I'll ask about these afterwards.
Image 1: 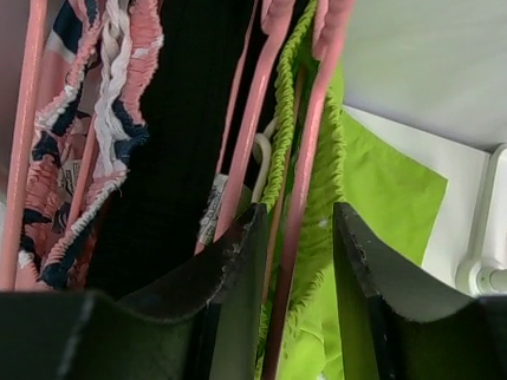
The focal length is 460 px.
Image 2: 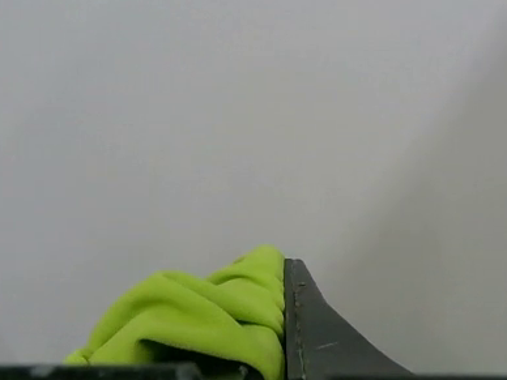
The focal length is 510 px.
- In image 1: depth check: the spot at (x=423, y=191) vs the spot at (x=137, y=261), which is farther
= spot at (x=423, y=191)
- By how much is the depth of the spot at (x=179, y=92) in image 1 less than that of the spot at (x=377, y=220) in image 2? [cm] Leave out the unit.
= 15.3
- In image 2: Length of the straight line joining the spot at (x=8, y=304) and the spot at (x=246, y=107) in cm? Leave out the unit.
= 24.4
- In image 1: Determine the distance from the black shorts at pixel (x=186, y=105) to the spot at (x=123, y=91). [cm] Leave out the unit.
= 3.1
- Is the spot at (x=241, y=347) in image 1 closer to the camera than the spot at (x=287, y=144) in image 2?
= Yes.
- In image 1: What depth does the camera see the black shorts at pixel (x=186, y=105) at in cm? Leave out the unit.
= 21.2
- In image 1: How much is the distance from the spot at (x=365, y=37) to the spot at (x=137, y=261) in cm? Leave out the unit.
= 35.3
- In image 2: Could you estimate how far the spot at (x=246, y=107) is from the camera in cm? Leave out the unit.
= 34.8
